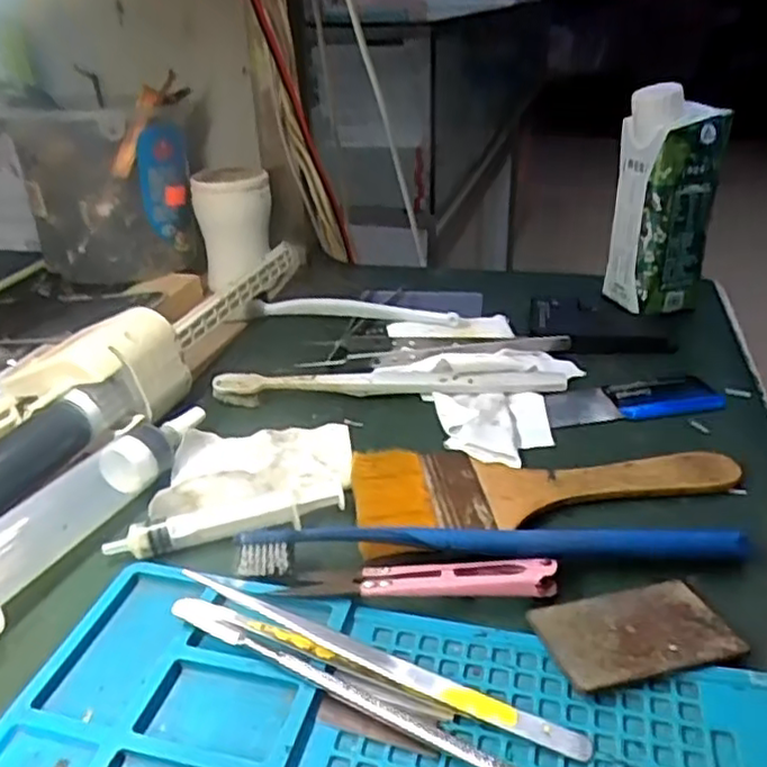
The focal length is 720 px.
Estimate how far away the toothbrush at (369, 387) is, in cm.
38.0
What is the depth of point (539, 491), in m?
0.30
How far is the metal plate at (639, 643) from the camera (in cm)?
23.6
